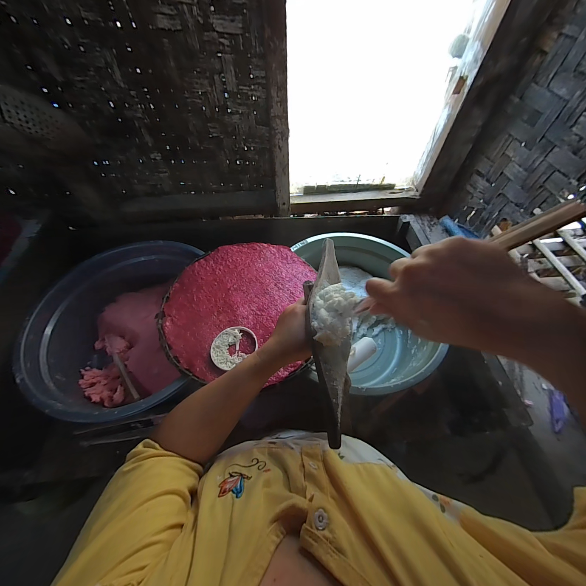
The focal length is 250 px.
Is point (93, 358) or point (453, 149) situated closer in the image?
point (93, 358)

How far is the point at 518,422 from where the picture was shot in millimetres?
406

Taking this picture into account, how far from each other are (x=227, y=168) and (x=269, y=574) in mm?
842

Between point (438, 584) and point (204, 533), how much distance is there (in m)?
0.174

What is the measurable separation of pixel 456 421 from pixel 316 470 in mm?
451

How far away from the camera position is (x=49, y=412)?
1.347ft

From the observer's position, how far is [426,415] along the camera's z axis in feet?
1.876

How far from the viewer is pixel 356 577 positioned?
0.580 ft

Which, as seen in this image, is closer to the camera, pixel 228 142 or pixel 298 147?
pixel 228 142

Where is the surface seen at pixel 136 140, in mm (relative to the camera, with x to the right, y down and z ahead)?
(-433, -420, 678)

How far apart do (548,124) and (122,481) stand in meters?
0.921

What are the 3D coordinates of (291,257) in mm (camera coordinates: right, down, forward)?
(-5, -86, 603)

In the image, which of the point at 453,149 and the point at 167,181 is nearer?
the point at 453,149

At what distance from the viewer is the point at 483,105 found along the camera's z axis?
0.602 meters

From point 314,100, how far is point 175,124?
44.1cm

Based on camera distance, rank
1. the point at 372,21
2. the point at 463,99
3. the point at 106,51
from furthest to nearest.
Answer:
the point at 372,21
the point at 463,99
the point at 106,51

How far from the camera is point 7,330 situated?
1.537ft

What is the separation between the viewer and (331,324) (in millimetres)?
271

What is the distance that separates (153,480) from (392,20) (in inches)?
42.82

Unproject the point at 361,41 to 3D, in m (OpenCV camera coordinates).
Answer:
(0.196, -0.716, 0.701)

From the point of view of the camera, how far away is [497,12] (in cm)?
48.5

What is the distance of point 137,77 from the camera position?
1.863ft

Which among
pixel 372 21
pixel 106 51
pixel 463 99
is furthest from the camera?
pixel 372 21
